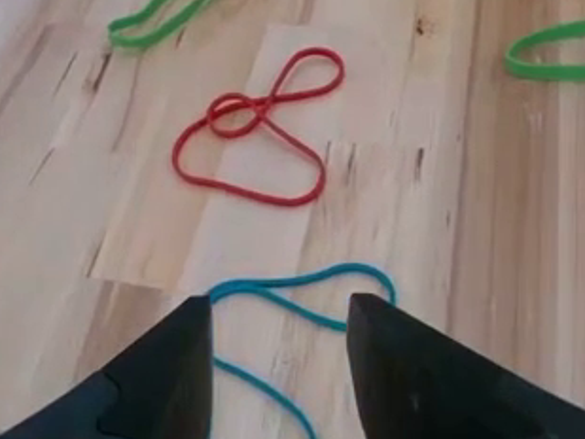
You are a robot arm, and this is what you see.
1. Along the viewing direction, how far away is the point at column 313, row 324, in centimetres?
Approximately 21.7 cm
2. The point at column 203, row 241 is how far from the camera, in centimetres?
Approximately 24.2 cm
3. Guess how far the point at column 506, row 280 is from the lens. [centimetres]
Approximately 21.7 cm
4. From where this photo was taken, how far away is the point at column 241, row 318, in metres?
Approximately 0.222 m
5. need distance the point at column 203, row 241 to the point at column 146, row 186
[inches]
Approximately 1.6 in
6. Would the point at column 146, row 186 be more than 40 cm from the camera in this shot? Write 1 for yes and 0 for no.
0
